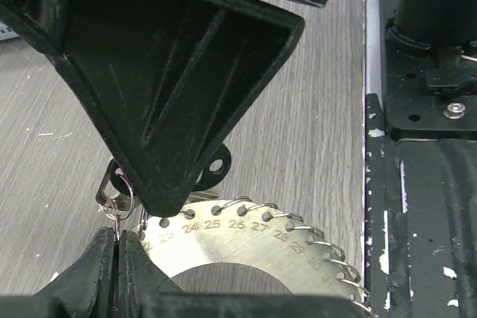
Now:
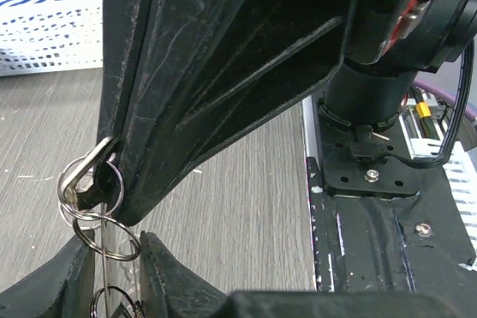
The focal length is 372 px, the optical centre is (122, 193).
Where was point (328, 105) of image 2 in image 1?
[399, 27]
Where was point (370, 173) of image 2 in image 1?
[452, 108]
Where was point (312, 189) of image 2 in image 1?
[369, 132]
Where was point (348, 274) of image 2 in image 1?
[410, 236]
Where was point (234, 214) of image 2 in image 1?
[267, 166]
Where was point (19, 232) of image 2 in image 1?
[34, 191]
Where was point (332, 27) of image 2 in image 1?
moved
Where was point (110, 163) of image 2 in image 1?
moved
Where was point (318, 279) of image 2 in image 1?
[367, 241]
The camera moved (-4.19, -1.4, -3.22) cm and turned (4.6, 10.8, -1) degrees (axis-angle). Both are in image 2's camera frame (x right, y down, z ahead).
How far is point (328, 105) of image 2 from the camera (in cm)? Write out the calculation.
Match in image 1: (399, 27)
Lens distortion: small
With the camera's turn undone = (399, 27) rotated by (-4.6, -10.8, 1) degrees = (299, 81)
Shift in x = 299 − 328 = -29 px
Pixels from centre = 299 − 122 = 177 px
Depth = (focal length × move right − pixels from centre × move ahead) / shift = (372 × (-4.19) − 177 × (-3.22)) / (-29) = (-1558.68 − (-569.94)) / (-29) = -988.74 / (-29) = 34.1 cm
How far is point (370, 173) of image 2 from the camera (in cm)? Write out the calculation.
Match in image 1: (452, 108)
Lens distortion: too large to triangulate
Depth ≈ 30.4 cm
